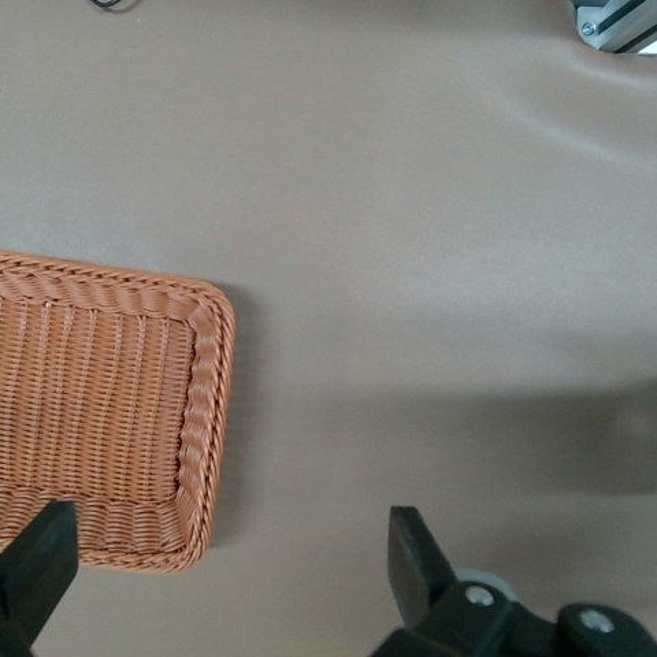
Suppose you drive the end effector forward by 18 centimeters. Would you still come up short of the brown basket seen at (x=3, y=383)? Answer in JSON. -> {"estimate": true}
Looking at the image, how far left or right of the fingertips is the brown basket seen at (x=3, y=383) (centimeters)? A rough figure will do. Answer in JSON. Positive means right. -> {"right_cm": -23}
